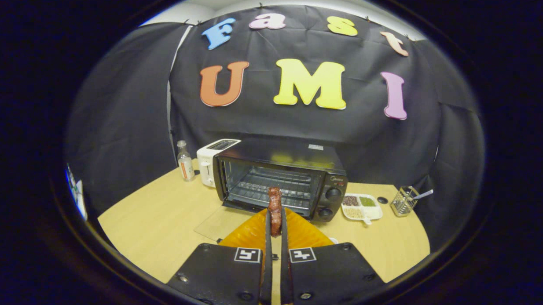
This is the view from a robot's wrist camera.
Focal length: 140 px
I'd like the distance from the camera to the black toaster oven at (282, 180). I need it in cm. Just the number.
50.5
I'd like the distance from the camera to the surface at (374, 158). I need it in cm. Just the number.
59.5
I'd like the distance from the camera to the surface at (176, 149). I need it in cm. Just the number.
84.5
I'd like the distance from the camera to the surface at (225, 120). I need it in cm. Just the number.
71.3
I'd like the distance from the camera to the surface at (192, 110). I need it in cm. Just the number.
73.2
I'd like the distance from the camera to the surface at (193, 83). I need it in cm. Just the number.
67.8
